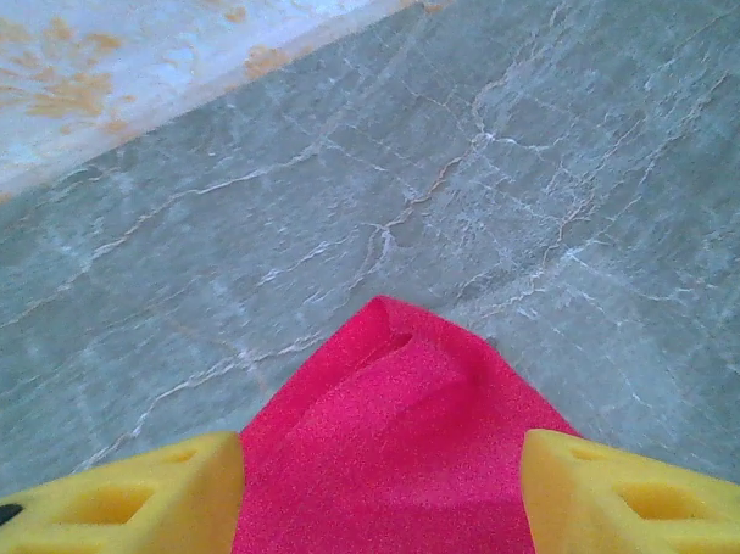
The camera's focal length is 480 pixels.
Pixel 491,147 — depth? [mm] I'd say 175 mm.
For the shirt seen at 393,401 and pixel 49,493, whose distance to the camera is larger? I'd go with the shirt seen at 393,401.
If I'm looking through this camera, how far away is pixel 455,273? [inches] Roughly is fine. Roughly 7 in from the viewpoint.
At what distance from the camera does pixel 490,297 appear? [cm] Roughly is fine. Approximately 16 cm.
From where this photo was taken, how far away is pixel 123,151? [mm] About 203 mm from the camera.
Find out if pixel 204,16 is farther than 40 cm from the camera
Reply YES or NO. NO
